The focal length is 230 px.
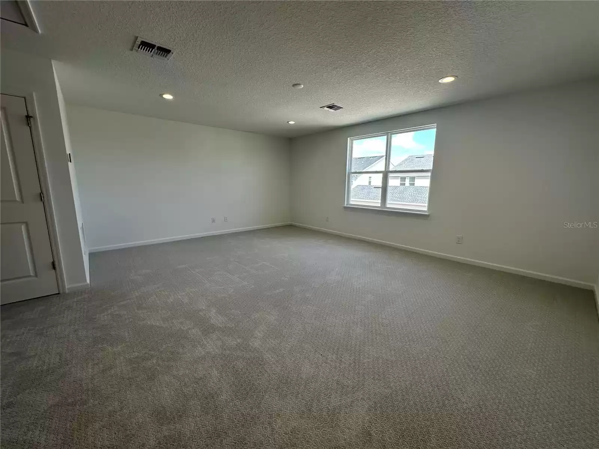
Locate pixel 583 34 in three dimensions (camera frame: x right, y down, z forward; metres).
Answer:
(2.27, -1.52, 1.86)

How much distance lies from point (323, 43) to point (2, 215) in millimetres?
3436

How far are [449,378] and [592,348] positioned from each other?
1286 mm

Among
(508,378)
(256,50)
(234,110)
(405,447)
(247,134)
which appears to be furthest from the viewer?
(247,134)

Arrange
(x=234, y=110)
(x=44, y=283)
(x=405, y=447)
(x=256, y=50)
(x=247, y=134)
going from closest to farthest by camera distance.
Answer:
(x=405, y=447)
(x=256, y=50)
(x=44, y=283)
(x=234, y=110)
(x=247, y=134)

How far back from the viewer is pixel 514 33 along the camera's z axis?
1846mm

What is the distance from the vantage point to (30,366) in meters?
1.57

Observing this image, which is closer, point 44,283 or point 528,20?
point 528,20

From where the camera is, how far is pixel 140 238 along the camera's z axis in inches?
180

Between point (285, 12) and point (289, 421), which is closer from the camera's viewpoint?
point (289, 421)

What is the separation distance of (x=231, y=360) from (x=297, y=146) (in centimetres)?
554

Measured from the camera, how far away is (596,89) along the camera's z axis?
8.45ft

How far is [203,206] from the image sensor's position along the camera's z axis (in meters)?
5.27

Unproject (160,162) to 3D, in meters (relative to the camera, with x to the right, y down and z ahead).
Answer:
(-2.76, -1.23, 4.60)

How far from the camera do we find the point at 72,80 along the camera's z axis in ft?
9.11

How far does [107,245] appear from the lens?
167 inches

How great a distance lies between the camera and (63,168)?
8.16 ft

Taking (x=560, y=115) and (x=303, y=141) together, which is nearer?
(x=560, y=115)

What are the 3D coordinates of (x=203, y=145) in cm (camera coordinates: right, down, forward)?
(-208, -172, 506)

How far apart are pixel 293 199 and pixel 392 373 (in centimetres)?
541

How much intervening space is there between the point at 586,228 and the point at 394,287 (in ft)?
7.76

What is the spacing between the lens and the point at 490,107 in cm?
325

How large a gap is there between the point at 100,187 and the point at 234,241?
2493mm
